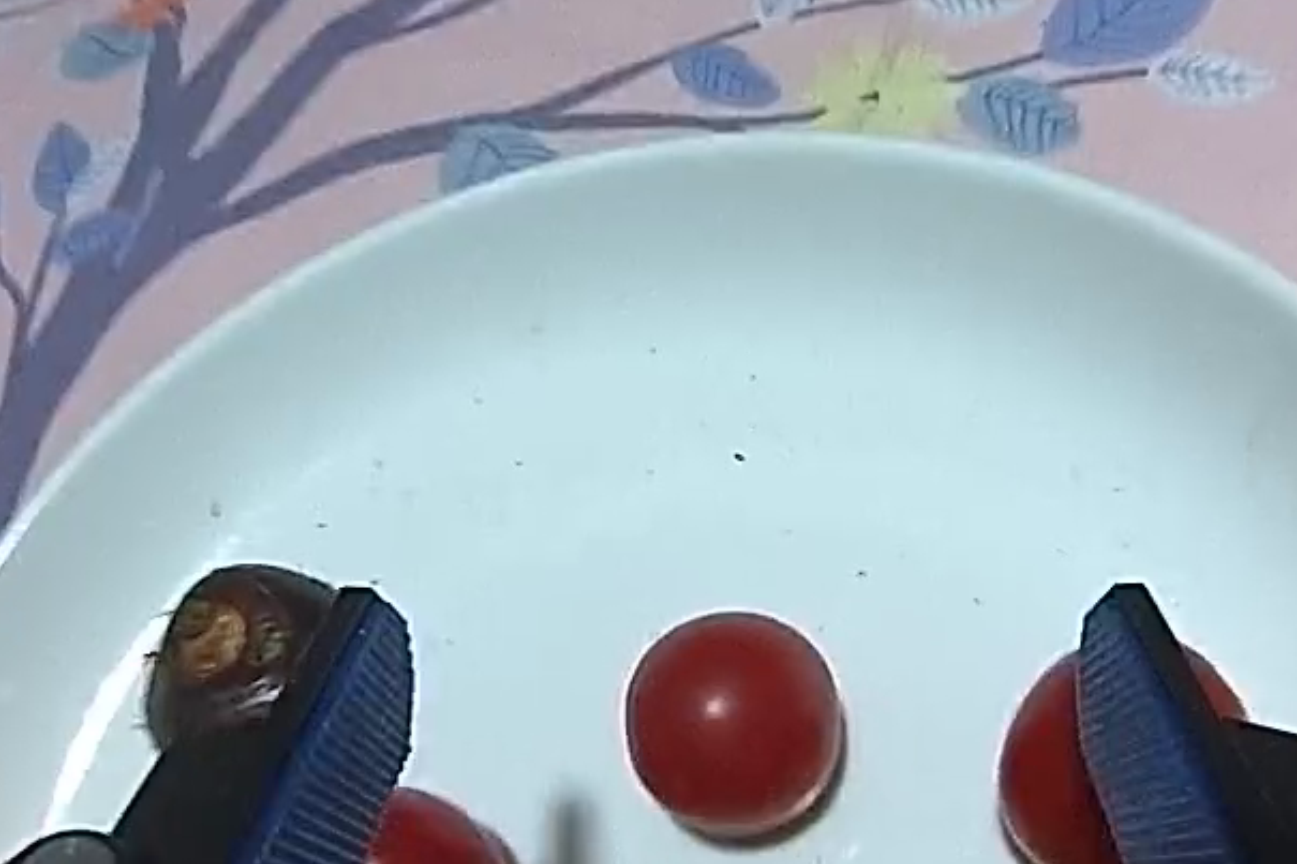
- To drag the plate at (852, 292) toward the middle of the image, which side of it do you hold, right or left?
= left
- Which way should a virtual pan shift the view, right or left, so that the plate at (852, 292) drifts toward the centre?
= right
